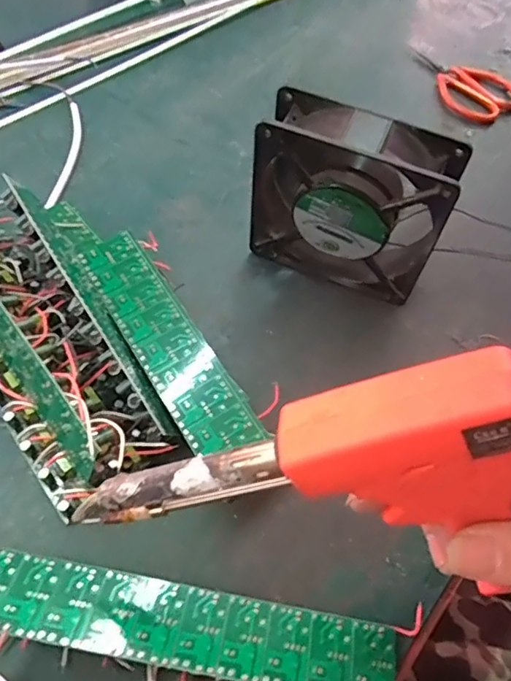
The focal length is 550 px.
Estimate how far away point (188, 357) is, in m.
0.319
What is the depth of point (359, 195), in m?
0.336
